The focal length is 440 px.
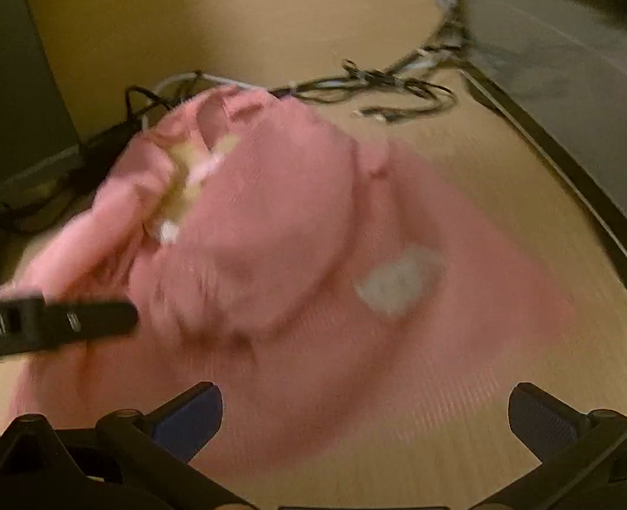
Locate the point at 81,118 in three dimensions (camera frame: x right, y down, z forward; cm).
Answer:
(-30.5, -18.1, 49.5)

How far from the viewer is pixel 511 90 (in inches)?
13.25

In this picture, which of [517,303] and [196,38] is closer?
[517,303]

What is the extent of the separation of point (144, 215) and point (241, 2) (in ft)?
0.920

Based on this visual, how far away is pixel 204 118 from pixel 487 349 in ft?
1.139

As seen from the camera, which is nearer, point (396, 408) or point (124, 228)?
point (396, 408)

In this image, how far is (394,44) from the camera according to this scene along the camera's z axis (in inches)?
19.12

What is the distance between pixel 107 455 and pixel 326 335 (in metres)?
0.167

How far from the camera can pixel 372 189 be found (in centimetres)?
32.2

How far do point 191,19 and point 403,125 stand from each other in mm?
280

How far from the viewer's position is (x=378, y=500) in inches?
6.90

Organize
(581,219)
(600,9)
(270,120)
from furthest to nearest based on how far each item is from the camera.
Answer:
(270,120), (581,219), (600,9)

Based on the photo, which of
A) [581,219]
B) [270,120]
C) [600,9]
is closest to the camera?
[600,9]

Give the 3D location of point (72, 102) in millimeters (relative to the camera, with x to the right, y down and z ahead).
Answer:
(-314, -200, 481)

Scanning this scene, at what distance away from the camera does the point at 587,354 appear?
19.8 cm

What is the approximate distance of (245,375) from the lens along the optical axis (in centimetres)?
23.1

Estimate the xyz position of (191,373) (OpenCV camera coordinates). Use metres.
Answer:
(-0.072, 0.066, 0.240)

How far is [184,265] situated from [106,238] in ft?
0.384

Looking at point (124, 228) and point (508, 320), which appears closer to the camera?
point (508, 320)

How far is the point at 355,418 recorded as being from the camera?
0.202 meters

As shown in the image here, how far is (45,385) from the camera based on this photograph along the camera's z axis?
0.249 metres

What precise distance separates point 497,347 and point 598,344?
6.1 cm

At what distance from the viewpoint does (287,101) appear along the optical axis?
41.8 centimetres
